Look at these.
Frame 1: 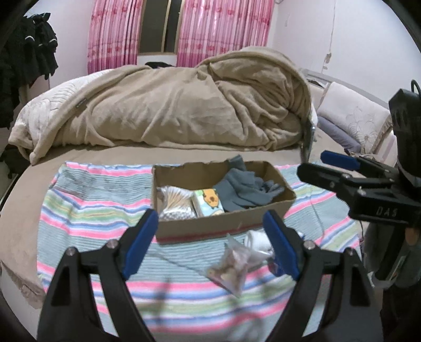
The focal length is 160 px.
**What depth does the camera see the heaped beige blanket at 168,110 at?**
45.7 cm

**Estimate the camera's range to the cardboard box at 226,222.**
24.4 cm

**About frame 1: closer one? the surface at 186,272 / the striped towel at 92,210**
The surface at 186,272

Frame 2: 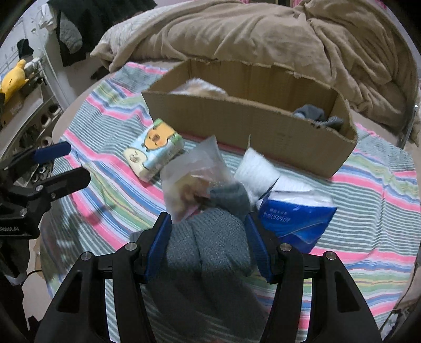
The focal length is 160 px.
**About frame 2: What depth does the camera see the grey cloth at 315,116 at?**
17.7 cm

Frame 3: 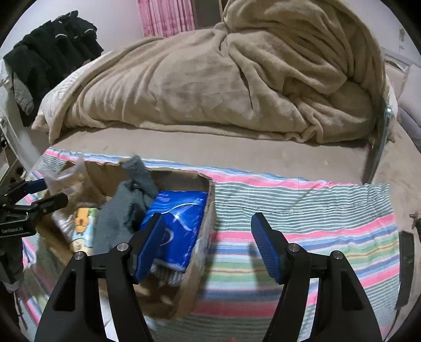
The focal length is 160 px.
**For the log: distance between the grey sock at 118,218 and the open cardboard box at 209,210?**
8.3 cm

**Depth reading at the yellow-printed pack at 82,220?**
15.2 cm

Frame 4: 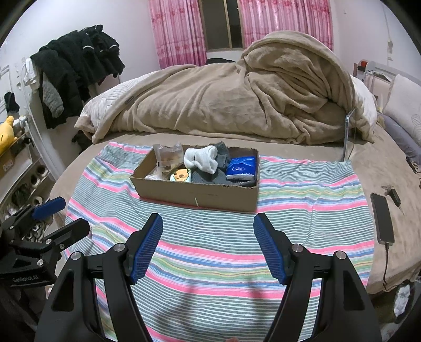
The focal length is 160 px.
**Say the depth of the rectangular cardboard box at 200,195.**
28.4 cm

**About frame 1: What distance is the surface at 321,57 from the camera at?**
128.9 cm

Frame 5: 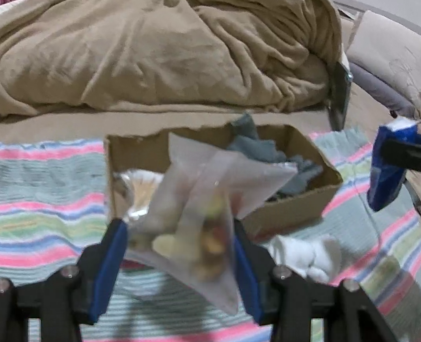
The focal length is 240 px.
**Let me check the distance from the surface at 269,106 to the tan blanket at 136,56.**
33.4 cm

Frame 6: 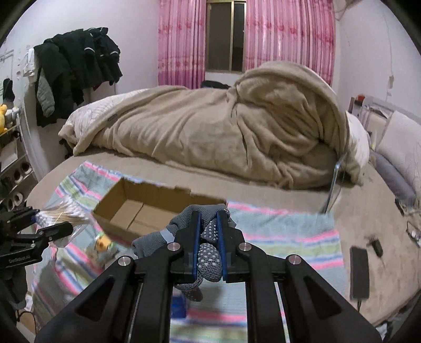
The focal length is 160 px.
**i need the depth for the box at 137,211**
35.0 cm

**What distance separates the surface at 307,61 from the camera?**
177.4 cm

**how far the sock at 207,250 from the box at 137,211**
31.7 cm

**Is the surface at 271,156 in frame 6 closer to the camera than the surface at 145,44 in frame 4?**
Yes

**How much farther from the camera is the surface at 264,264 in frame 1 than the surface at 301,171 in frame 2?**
6.7 cm

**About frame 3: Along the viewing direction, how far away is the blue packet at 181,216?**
13.4 cm

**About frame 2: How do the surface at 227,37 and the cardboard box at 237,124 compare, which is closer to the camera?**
The cardboard box at 237,124

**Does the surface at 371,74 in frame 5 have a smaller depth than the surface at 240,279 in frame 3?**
No

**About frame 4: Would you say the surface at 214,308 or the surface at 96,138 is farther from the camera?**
The surface at 96,138

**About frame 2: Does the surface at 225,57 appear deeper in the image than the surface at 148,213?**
Yes

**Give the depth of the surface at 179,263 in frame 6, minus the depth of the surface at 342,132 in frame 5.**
-42.6 cm

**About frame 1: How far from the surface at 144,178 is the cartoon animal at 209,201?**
16.3 cm

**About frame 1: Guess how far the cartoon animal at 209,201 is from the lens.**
27.0 cm

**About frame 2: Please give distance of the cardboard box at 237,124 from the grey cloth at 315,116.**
12.3 cm

